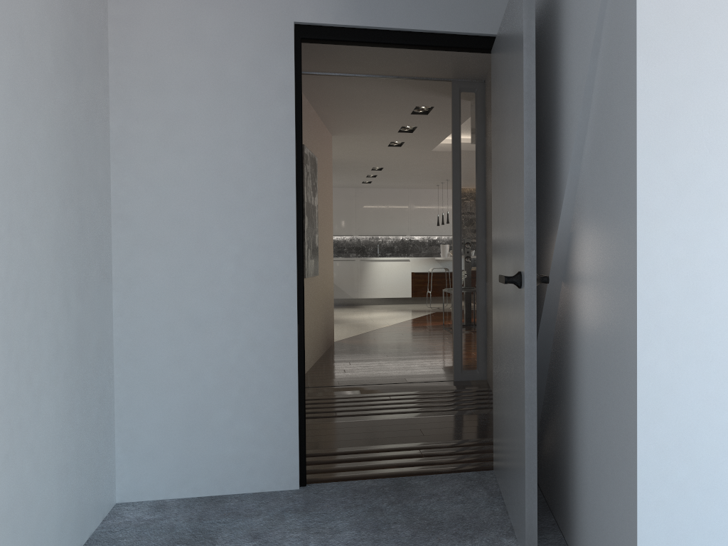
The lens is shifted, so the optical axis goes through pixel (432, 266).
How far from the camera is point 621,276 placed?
162cm

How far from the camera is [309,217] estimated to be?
18.7 feet

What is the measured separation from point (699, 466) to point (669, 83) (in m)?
0.93

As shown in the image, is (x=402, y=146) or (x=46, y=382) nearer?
(x=46, y=382)

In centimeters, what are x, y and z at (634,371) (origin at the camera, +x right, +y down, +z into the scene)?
(49, 26, 152)

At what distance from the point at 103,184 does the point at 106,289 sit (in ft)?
1.41

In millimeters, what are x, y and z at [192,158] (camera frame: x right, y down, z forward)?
(-1040, -470, 2707)

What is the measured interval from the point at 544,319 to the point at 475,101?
3.21 m

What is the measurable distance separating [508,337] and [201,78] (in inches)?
67.5

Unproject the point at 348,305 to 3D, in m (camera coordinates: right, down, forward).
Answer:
(-1.78, 0.81, 13.11)

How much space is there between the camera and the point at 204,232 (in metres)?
2.72

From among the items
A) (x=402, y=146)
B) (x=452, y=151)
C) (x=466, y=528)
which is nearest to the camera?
(x=466, y=528)

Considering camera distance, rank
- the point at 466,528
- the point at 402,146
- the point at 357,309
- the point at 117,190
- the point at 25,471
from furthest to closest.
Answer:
the point at 357,309 > the point at 402,146 > the point at 117,190 > the point at 466,528 > the point at 25,471

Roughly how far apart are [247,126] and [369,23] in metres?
0.73

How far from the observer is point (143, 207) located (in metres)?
2.67

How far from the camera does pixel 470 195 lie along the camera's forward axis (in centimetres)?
523

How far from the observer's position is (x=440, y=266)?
13.4m

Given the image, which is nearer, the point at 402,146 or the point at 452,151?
the point at 452,151

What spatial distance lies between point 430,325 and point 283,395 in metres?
6.61

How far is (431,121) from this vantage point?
6804mm

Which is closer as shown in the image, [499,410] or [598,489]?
[598,489]

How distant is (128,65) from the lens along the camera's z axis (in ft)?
8.70

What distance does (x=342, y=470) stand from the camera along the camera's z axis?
307 cm
